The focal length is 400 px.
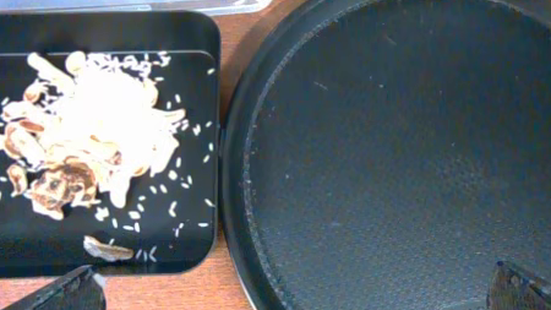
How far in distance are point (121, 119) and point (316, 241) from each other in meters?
0.171

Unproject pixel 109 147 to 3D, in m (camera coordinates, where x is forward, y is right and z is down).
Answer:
(0.295, -0.120, -0.005)

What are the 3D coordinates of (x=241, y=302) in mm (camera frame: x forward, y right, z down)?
(278, -23, 101)

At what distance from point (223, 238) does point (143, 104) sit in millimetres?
120

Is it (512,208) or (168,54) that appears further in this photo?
(168,54)

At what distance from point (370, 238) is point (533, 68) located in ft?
0.669

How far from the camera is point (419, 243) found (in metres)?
0.284

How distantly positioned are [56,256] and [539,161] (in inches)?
14.34

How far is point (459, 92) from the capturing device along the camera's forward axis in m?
0.316

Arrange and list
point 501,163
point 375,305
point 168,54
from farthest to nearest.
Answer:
point 168,54 → point 501,163 → point 375,305

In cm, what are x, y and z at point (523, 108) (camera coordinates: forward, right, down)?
(31.1, 20.3, -3.8)

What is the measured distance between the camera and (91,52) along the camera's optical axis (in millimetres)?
329

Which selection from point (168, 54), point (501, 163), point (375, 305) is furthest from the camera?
point (168, 54)

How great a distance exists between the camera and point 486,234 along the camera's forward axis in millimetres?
284

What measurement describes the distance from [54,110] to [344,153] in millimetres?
225

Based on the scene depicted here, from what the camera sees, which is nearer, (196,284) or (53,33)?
(196,284)

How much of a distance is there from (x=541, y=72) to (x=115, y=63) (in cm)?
35.4

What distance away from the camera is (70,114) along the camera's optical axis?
309 millimetres

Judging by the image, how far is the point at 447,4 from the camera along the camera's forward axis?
338mm

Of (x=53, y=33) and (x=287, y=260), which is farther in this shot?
(x=53, y=33)

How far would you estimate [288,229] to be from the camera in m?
0.288

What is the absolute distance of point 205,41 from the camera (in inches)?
12.53

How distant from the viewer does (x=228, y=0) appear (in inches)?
13.15
